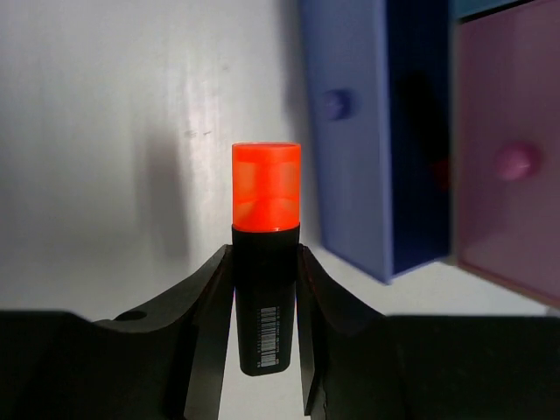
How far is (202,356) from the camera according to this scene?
7.6cm

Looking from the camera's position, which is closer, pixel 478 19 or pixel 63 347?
pixel 63 347

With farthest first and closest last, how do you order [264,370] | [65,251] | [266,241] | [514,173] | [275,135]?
1. [275,135]
2. [65,251]
3. [514,173]
4. [264,370]
5. [266,241]

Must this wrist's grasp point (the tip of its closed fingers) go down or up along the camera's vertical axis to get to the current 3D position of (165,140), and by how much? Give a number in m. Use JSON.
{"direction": "up", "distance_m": 0.063}

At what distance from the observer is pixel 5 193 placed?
182 mm

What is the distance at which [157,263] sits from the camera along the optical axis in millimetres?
226

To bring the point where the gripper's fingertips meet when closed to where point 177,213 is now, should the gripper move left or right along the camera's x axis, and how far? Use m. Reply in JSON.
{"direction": "left", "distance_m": 0.061}

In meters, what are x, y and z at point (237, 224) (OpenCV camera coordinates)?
(-0.016, 0.004, 0.131)

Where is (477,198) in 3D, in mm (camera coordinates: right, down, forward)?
(117, -10, 202)

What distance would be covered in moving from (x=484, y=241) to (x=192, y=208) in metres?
0.18

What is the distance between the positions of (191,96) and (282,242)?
130 millimetres

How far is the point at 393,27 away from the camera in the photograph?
263mm

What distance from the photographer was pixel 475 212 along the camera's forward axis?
0.674 ft

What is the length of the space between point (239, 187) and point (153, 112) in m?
0.11

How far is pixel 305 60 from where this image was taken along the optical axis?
9.45 inches

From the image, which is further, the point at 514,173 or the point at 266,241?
the point at 514,173

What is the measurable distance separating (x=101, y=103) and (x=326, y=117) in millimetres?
139

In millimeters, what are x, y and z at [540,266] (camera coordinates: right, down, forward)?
(137, 27, 179)

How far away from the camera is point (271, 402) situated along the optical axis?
0.976 feet

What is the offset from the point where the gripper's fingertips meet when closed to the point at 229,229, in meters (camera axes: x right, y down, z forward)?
(-0.030, -0.006, 0.094)

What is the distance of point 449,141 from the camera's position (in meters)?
0.29

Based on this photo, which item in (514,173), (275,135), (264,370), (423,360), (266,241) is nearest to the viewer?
(423,360)

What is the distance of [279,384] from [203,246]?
149 millimetres

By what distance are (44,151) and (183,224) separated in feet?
0.29

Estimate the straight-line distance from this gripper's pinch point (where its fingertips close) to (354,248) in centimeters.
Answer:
10.4

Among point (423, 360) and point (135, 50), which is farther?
point (135, 50)

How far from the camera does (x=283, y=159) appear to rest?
4.84 inches
